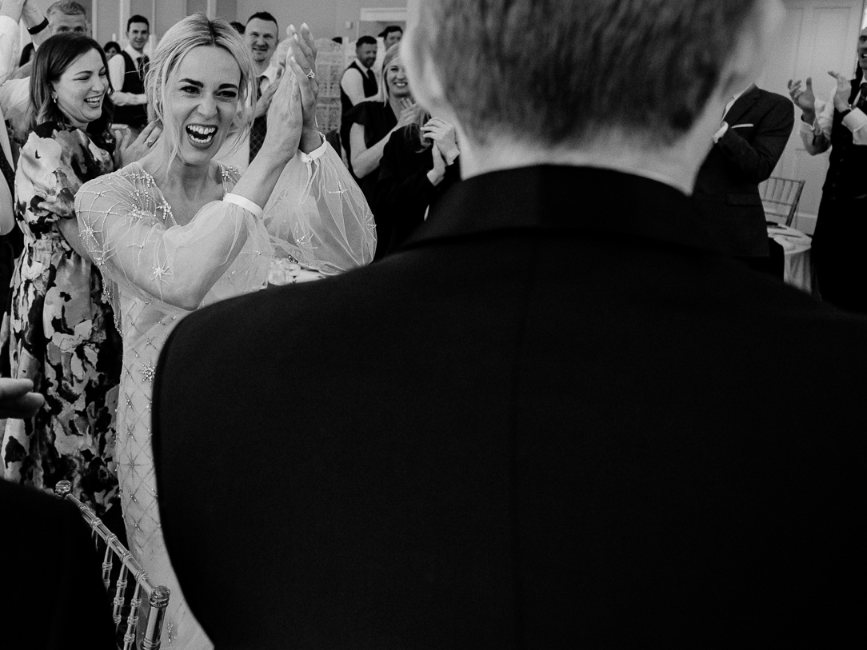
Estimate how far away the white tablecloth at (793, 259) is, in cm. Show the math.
Endpoints: (789, 226), (789, 284)
Real size: about 31.5 cm
Size in the image = 284 - 226 = 58 px
Focal length: about 980 px
Depth = focal length * real size / size in the image = 980 * 31.5 / 58 = 532.2 cm
